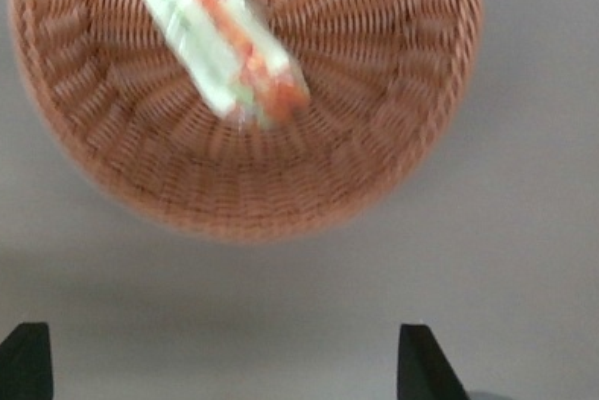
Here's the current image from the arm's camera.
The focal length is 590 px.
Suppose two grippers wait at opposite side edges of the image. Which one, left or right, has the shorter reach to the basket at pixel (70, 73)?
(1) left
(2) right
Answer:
1
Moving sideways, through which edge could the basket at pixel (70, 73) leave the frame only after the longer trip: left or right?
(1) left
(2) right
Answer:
2
